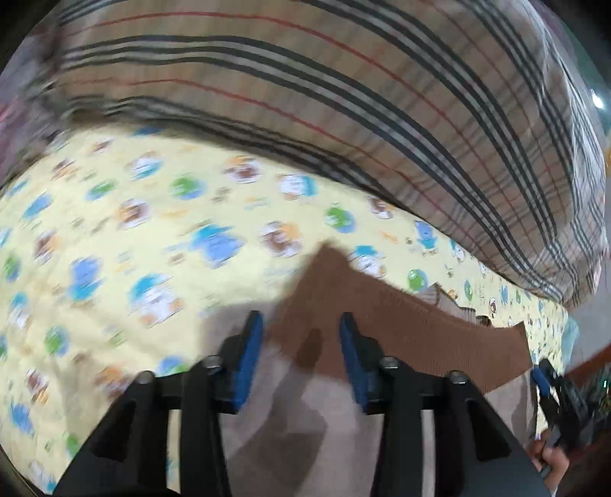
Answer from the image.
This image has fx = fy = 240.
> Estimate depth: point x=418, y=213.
The depth is 237 millimetres.
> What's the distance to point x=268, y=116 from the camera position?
Approximately 181 millimetres.
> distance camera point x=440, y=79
Close to 127 millimetres.
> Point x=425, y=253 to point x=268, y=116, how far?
Approximately 202 millimetres.
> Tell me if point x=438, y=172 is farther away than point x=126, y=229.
yes
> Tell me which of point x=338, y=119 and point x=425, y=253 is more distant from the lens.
The more distant is point x=425, y=253.
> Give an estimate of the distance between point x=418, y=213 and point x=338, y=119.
I'd say 135 millimetres.
